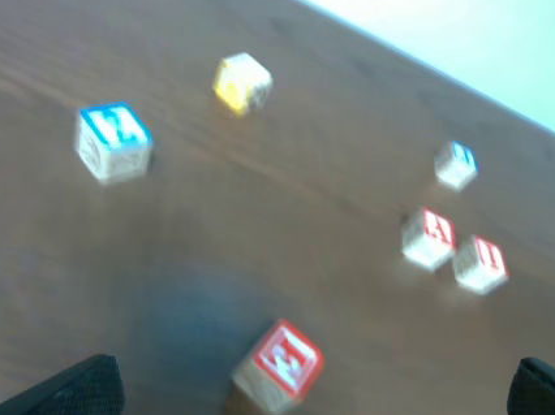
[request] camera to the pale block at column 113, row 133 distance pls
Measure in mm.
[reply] Roughly 237mm.
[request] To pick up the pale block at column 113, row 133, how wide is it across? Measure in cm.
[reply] Looks like 4.5cm.
